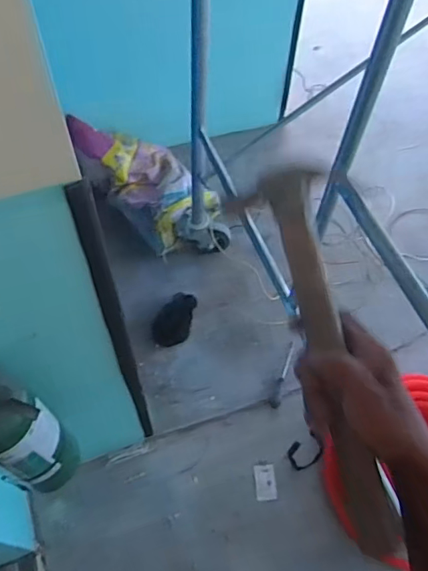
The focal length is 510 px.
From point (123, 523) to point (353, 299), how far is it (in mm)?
995

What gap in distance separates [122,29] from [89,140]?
0.36 metres

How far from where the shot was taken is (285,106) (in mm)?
2143

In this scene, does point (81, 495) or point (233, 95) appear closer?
point (81, 495)

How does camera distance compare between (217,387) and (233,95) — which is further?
(233,95)

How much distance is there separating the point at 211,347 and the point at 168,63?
0.94 meters

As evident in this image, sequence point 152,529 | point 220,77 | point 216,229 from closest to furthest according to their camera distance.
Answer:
point 152,529 < point 216,229 < point 220,77

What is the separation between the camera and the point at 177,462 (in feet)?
4.72

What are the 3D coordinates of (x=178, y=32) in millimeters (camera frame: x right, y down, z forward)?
(-109, -787, 1558)

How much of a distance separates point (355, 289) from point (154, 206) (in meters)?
0.74

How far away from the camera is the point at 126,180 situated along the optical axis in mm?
1783

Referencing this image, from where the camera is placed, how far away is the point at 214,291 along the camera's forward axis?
177.0 cm

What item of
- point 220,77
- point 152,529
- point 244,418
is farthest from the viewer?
point 220,77

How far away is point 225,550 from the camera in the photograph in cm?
131.1

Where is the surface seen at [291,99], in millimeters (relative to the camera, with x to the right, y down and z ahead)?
(331, -792, 2136)

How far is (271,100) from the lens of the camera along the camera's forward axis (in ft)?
6.60

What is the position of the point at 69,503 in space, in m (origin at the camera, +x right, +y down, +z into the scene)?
(-0.392, 0.594, 1.391)

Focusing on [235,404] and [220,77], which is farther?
[220,77]

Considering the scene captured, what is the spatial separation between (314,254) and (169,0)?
4.514ft

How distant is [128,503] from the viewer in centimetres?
139.4

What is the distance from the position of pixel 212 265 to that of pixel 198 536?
839 mm

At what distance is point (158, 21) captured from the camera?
155.8 centimetres

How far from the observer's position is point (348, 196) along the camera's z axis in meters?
0.73
